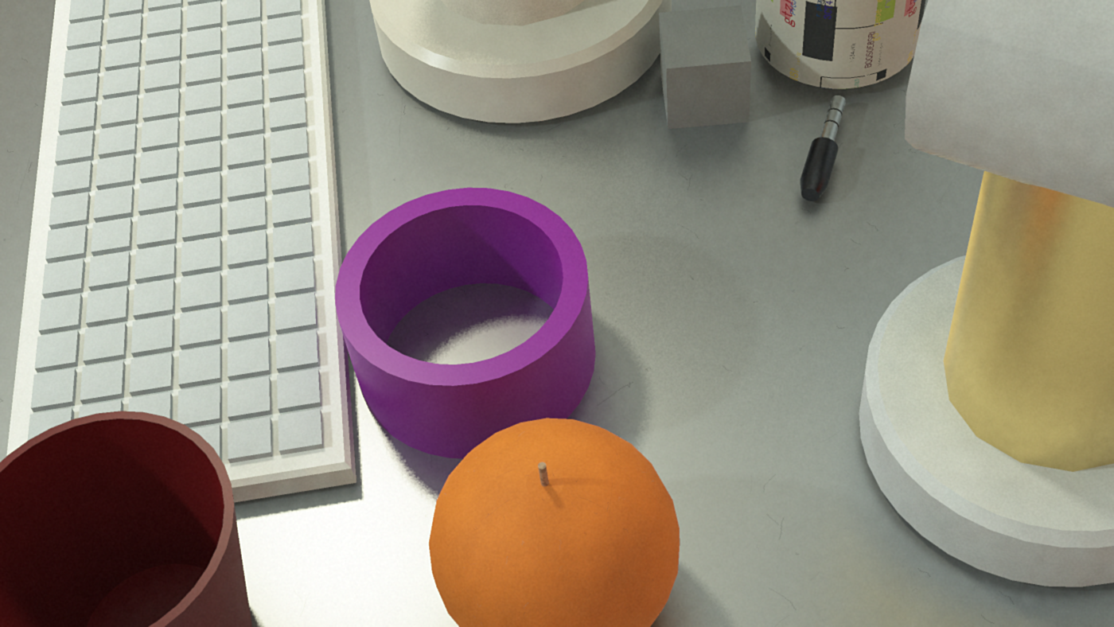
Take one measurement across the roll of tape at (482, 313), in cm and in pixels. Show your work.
Real size ≈ 9.2 cm
Endpoints: (350, 358), (588, 278)
Size in pixels = √((588 - 350)² + (358 - 278)²) = 251 px
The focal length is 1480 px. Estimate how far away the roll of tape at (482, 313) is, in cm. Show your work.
Depth = focal length × real size / size in pixels = 1480 × 9.2 / 251 = 54.2 cm
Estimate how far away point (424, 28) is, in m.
0.658
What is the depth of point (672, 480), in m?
0.546
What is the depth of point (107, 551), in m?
0.522
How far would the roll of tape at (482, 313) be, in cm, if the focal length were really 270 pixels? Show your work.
Depth = focal length × real size / size in pixels = 270 × 9.2 / 251 = 9.9 cm
